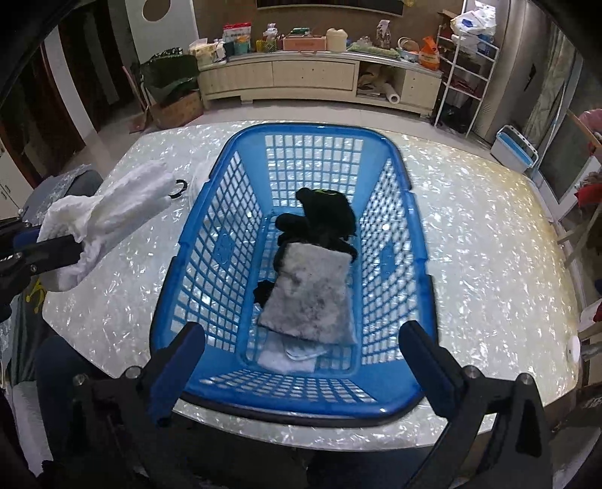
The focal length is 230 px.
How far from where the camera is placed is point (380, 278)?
220 mm

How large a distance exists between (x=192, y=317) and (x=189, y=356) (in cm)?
8.5

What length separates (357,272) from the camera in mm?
278

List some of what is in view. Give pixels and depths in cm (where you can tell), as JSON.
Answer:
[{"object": "pale cloth", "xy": [289, 356], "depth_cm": 21.4}, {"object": "rack", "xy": [462, 75]}, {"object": "grey cloth", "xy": [312, 296], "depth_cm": 22.1}, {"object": "cabinet", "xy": [312, 78], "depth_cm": 121.4}, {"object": "basket", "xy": [196, 256], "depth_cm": 16.9}]

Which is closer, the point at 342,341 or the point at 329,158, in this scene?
the point at 342,341

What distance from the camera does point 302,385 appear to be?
173 mm

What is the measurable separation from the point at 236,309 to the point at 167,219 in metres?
0.217

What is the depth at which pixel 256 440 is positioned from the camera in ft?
0.630

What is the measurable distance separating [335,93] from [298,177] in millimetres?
1455

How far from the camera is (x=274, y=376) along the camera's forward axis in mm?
207

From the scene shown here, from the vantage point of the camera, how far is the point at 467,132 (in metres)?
1.234

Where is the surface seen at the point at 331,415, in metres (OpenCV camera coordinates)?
(0.015, 0.084, 0.099)

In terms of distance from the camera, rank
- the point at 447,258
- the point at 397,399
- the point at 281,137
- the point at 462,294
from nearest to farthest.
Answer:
the point at 397,399 → the point at 281,137 → the point at 462,294 → the point at 447,258

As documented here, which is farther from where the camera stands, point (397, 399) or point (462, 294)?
point (462, 294)

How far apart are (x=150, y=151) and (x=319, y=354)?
0.601m

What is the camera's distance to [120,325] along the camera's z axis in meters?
0.248

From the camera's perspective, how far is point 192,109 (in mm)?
1297

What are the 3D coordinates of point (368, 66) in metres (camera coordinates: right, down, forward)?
(0.481, -1.377, 1.201)
